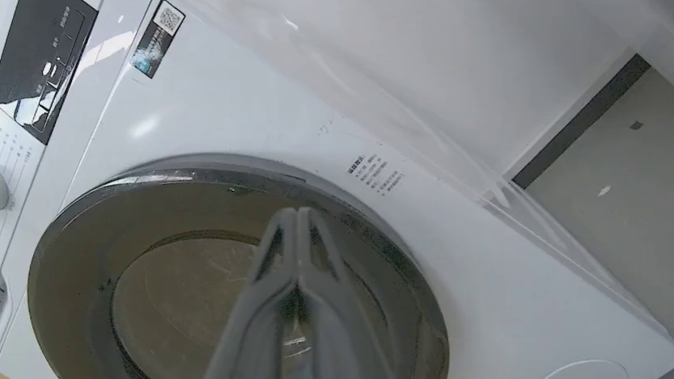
Query: how far away is the spot at 592,94 from the door at pixel 163,315
Report lengths in inches. A rough figure will do. Just the number.
Result: 36
Query: What's the camera's distance to the spot at 364,152, in inches? A rough figure will do. Just the number.
Result: 15
Query: How far back from the lens is the spot at 670,151, in inches? A rough figure will do. Just the number.
Result: 28
Query: What is the distance between the camera and the door at pixel 163,315, in inches? A rough figure will do. Just the number.
Result: 20
Query: Find the distance between the spot at 592,94 and the camera. Report lengths in inches. A rough figure will do. Just the number.
Result: 34
Query: i need the depth for the spot at 32,123
Report lengths in inches. A rough figure will do. Just the number.
Result: 15
